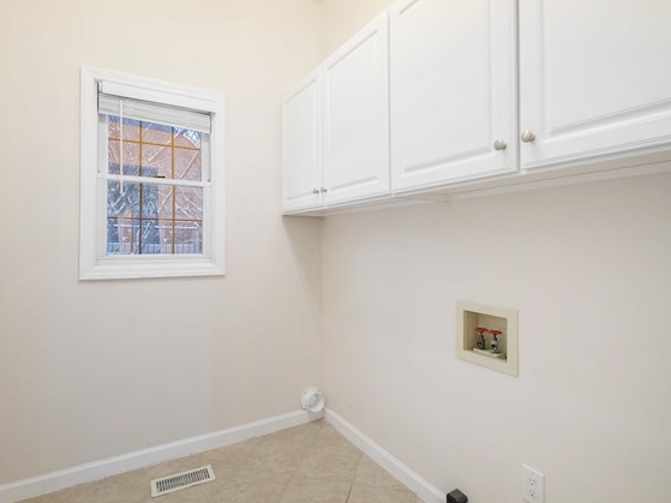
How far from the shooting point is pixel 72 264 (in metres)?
1.79

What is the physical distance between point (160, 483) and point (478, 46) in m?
2.36

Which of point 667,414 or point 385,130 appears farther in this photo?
point 385,130

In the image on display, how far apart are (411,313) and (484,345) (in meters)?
0.39

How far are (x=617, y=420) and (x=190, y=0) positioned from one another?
279 cm

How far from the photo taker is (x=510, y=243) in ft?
4.59

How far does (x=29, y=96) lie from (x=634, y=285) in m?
2.58

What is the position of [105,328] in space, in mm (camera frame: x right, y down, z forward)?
(-1231, 410, 1872)

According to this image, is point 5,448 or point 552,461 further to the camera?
point 5,448

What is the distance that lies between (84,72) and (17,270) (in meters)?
1.05

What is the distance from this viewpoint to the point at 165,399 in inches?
79.9

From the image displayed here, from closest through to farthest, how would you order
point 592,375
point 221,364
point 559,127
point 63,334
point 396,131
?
point 559,127 → point 592,375 → point 396,131 → point 63,334 → point 221,364

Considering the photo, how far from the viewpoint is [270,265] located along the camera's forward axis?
2.37m

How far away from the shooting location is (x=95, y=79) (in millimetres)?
1832

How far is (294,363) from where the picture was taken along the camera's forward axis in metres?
2.46

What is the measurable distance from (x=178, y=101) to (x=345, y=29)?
1.16 metres

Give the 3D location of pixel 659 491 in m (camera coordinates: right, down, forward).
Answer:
(0.90, 0.67, 1.04)

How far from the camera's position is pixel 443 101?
1243 millimetres

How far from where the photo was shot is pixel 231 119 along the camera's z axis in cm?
222

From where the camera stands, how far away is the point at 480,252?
1.51m

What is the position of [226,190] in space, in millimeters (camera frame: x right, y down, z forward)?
(-679, -379, 2201)

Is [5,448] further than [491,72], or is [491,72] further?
[5,448]

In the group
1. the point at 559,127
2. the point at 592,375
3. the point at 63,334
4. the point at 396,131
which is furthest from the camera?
the point at 63,334
